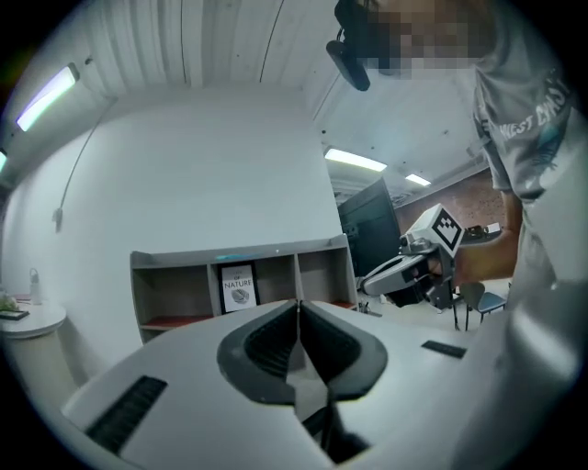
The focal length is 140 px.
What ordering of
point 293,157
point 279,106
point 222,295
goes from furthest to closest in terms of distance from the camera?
point 279,106
point 293,157
point 222,295

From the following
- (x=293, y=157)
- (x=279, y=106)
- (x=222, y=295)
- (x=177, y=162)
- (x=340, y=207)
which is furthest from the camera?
(x=340, y=207)

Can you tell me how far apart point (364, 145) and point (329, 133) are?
28.51 inches

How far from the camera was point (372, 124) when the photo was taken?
1548mm

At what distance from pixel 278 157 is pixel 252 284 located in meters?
0.69

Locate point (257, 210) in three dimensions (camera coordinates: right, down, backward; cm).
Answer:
(-18.3, -10.9, -62.8)

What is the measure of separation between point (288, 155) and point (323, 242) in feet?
1.82

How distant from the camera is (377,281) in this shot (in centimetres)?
15.7

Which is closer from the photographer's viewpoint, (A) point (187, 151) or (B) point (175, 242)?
(B) point (175, 242)

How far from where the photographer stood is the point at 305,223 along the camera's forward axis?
2.285 feet

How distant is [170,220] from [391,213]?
1225 millimetres

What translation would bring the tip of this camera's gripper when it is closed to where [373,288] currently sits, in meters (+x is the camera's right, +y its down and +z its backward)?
(0.090, 0.017, -0.048)

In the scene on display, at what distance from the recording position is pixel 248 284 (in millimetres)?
521

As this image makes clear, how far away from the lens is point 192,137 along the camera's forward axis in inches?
23.12

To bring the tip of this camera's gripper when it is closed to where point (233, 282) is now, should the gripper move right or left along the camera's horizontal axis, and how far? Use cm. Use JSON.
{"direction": "left", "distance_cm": 25.7}

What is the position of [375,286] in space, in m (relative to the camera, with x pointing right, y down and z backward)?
(0.100, 0.068, -0.157)

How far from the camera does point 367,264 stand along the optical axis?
1.02 metres

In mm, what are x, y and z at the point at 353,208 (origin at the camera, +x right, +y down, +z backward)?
(483, -216, -1127)

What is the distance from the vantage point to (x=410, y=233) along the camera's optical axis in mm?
205

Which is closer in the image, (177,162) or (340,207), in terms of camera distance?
(177,162)

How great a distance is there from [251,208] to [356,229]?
0.79m

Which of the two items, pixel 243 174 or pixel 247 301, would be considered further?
pixel 243 174

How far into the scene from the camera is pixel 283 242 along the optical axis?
636 mm

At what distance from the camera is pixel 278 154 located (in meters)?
0.74

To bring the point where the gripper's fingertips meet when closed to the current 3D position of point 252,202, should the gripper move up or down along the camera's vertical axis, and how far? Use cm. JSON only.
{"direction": "up", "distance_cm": 20.3}

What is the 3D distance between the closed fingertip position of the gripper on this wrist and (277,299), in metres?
0.52

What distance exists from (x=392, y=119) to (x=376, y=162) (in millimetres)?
709
